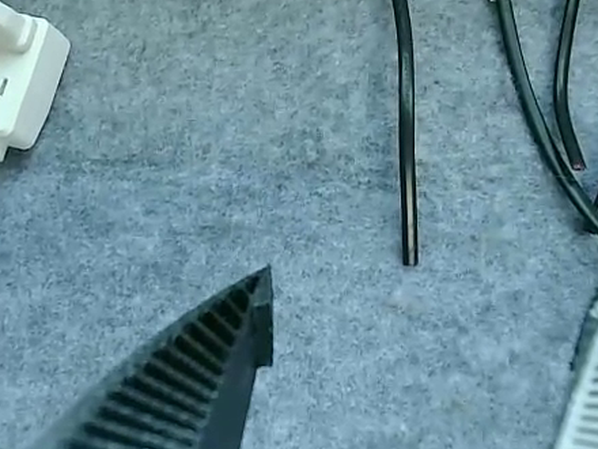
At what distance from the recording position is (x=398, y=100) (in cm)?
21.1

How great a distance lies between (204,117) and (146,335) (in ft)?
0.27

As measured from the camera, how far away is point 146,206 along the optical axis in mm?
228

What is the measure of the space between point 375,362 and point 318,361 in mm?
19

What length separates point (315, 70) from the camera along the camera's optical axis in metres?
0.23

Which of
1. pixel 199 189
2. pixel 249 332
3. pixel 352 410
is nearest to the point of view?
pixel 249 332

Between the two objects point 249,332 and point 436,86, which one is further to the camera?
point 436,86

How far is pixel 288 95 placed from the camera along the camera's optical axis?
23.1 centimetres

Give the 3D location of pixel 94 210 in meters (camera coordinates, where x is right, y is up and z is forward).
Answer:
(-0.076, 0.005, 0.231)

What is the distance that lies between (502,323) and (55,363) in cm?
15.4

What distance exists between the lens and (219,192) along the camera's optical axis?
0.23 metres

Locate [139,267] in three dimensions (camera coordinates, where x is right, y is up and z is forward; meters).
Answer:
(-0.058, -0.015, 0.223)

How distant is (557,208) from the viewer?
0.684ft

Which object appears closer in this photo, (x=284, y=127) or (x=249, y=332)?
(x=249, y=332)

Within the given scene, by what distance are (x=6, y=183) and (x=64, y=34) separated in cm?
6.5

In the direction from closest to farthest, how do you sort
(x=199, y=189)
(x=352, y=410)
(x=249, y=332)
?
(x=249, y=332) → (x=352, y=410) → (x=199, y=189)

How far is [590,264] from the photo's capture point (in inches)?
8.00

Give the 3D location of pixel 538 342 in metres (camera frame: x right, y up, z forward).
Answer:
(0.077, -0.038, 0.200)

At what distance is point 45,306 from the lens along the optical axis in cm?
22.5

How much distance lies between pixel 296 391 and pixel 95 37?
160mm

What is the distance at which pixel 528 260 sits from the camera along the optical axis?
20.6cm

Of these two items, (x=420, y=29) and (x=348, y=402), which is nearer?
(x=348, y=402)

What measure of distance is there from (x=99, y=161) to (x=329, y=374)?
0.12 m
